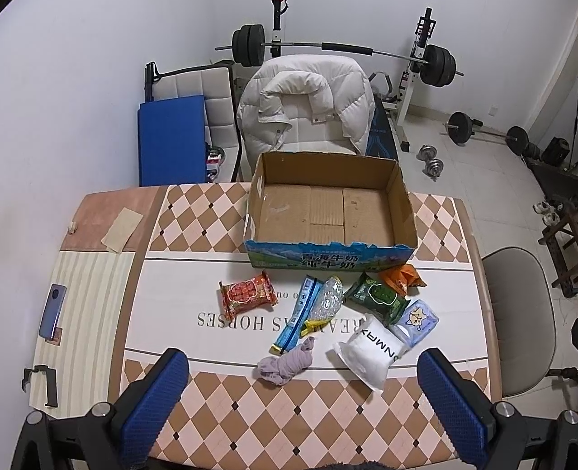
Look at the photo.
the lilac cloth @ <287, 364> distance to camera (cm): 44.0
depth of the grey chair @ <522, 319> (cm): 41.8
larger camera distance the surface at <275, 185> or the empty cardboard box @ <405, 215>: surface at <275, 185>
front-most of the orange bag @ <402, 278>, the white jacket @ <305, 106>: orange bag
the green wipes pack @ <376, 298> camera range (cm): 47.8
the light blue tissue pack @ <416, 323> depth estimate (cm): 45.9
